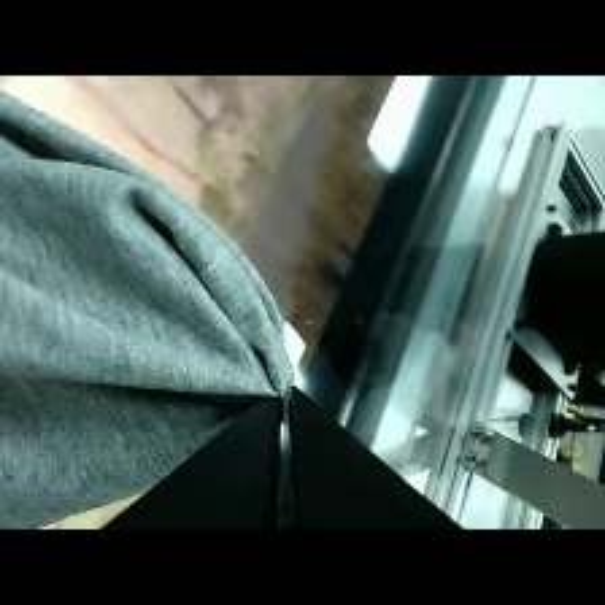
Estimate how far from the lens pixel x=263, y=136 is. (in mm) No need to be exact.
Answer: about 402 millimeters
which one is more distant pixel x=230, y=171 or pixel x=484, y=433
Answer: pixel x=484, y=433
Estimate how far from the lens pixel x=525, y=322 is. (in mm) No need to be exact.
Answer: about 565 millimeters
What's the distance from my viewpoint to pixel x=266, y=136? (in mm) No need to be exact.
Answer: about 404 millimeters
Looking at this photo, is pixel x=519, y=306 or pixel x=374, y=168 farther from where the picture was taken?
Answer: pixel x=519, y=306
